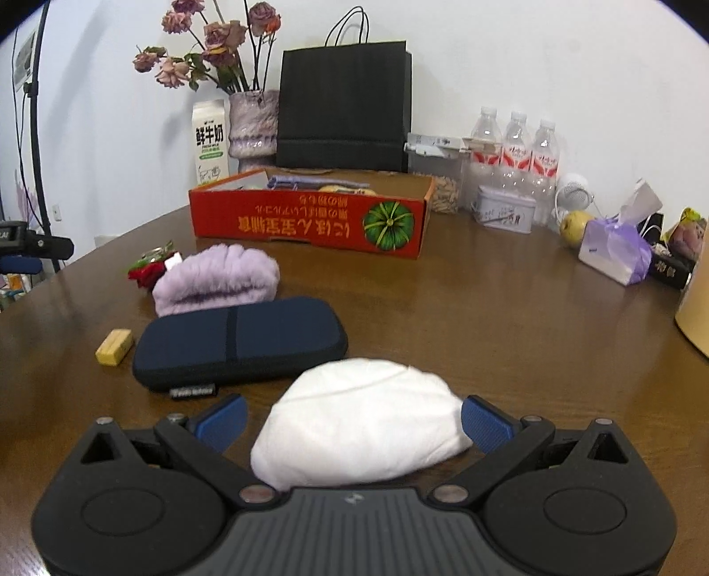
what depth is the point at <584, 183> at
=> About 18.9 in.
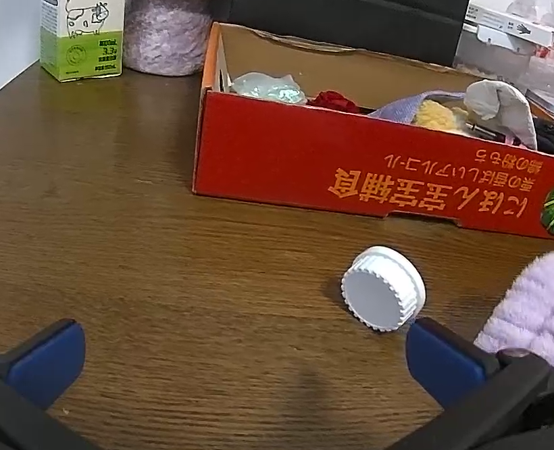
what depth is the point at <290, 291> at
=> About 10.1 in.
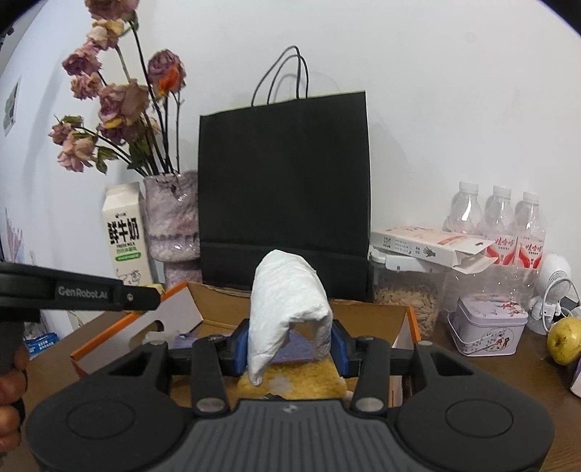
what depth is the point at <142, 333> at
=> About 11.7 in.
